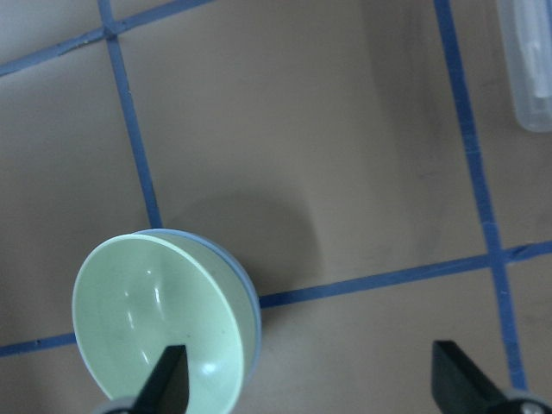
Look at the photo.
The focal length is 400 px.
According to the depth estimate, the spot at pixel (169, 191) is 33.5 centimetres from the camera.
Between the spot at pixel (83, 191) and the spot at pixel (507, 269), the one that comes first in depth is the spot at pixel (507, 269).
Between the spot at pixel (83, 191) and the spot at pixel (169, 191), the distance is 8.0 centimetres.
